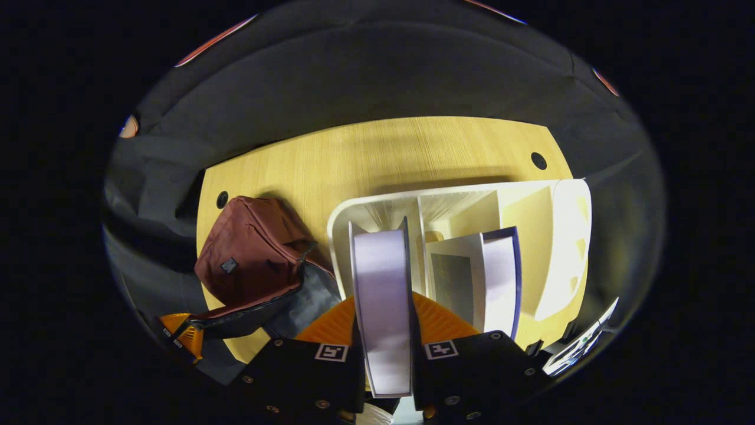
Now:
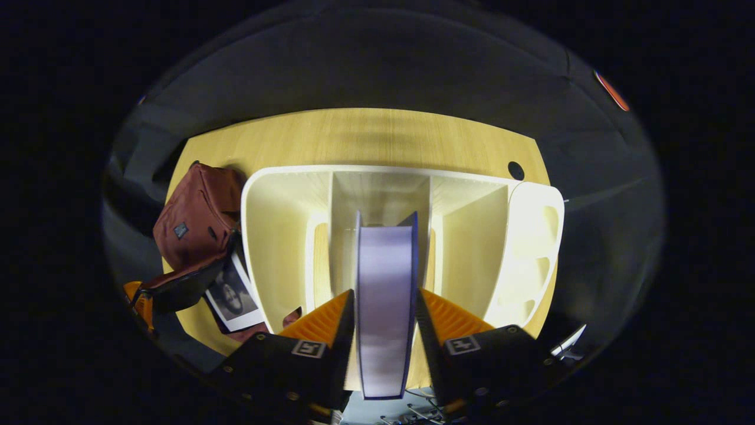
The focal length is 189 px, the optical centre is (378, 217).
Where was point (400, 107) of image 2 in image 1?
[424, 115]
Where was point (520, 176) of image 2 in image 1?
[543, 165]
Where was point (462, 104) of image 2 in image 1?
[481, 106]
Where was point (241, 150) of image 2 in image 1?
[273, 176]
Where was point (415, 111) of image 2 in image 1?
[438, 117]
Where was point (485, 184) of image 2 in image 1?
[529, 187]
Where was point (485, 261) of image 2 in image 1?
[536, 251]
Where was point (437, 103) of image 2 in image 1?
[459, 107]
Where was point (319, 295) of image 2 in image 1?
hidden
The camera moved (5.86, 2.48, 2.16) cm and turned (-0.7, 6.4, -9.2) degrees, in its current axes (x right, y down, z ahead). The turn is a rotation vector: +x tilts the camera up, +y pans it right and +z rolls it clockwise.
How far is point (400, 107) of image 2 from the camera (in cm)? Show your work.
Match in image 1: (424, 115)
Lens distortion: too large to triangulate
Estimated depth ≈ 36.0 cm
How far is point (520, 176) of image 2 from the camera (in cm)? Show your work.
Match in image 1: (543, 165)
Lens distortion: too large to triangulate
Estimated depth ≈ 35.9 cm
